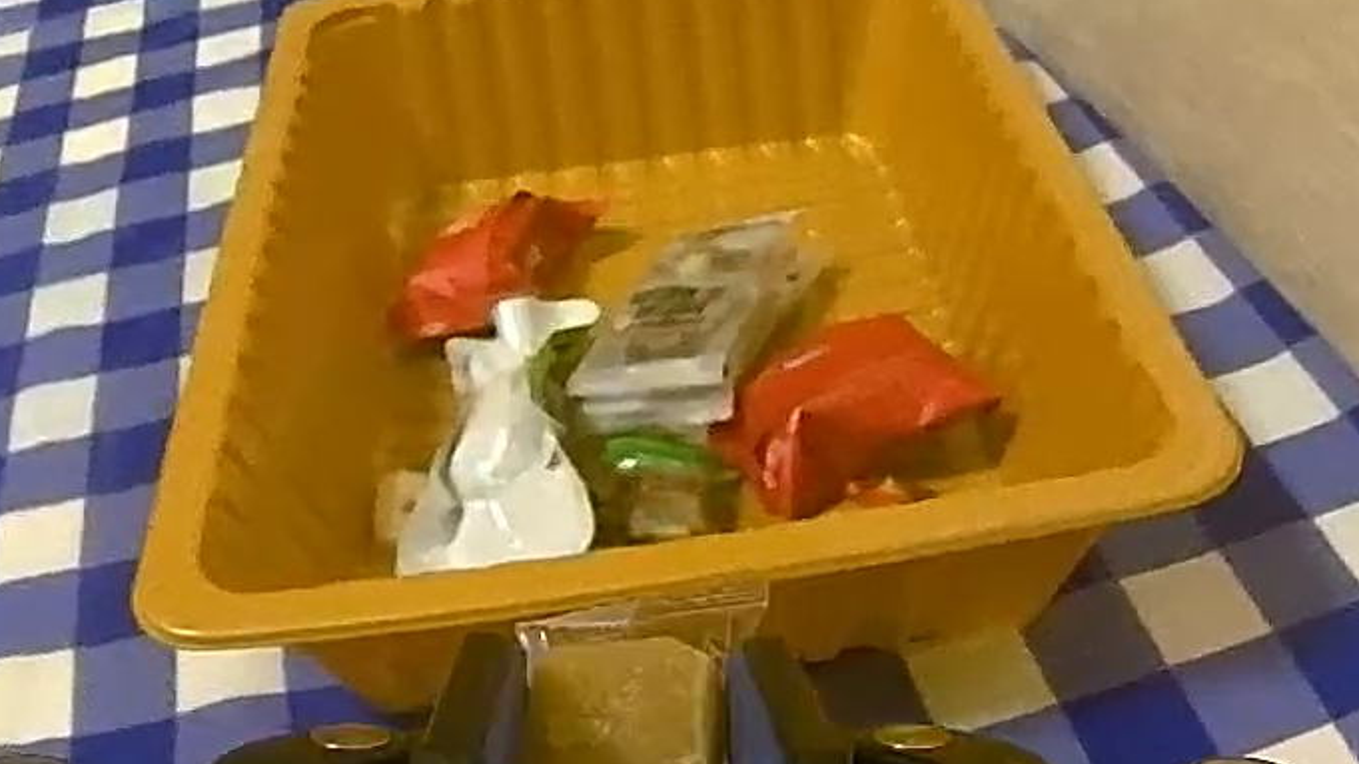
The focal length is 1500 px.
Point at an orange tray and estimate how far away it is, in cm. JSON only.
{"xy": [843, 82], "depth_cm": 48.7}
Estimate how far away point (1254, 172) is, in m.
0.409
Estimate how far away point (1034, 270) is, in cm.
35.4
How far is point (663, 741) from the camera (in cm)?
12.2
